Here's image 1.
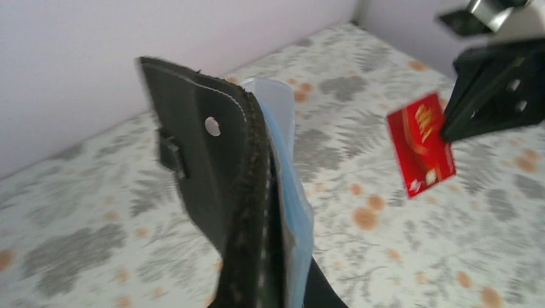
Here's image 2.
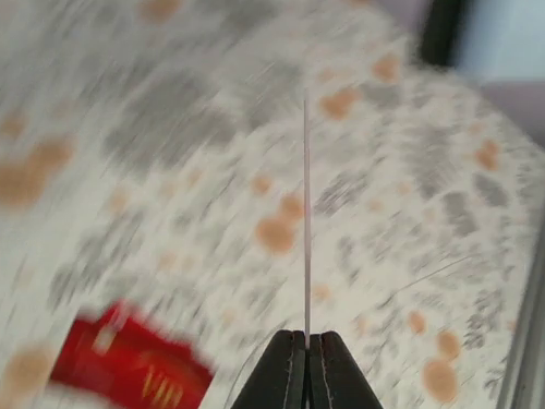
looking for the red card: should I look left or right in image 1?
right

